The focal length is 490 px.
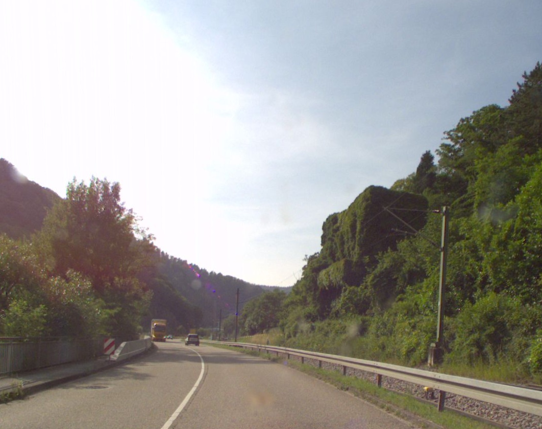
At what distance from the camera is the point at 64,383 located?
14.5 m

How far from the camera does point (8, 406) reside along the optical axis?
9827 millimetres

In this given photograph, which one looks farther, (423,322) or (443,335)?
(423,322)

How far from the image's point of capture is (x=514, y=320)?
728 inches

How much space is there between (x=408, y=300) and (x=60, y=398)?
93.8 ft

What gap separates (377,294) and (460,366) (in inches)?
818

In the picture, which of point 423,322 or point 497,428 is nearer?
point 497,428

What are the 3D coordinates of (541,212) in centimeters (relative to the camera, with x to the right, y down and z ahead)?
(1124, 7, 2174)

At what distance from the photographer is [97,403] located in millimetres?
10446

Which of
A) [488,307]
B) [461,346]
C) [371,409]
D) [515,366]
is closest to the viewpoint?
[371,409]

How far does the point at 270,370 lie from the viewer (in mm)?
20384

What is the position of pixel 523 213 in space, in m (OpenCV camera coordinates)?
(11.12, 0.08, 23.01)

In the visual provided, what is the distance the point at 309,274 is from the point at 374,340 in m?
32.3

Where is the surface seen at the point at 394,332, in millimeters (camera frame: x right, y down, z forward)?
(7547, 7101, 29971)

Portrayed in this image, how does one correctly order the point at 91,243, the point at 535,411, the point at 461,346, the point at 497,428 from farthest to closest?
the point at 91,243
the point at 461,346
the point at 497,428
the point at 535,411

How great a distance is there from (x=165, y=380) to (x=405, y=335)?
53.2 ft

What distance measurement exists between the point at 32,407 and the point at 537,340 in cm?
1631

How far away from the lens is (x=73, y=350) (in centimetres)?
2106

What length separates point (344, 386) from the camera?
13240 mm

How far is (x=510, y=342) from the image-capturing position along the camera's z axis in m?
18.6

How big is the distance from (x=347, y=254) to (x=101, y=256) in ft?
84.7

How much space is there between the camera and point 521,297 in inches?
862

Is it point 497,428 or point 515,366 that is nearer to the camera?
point 497,428
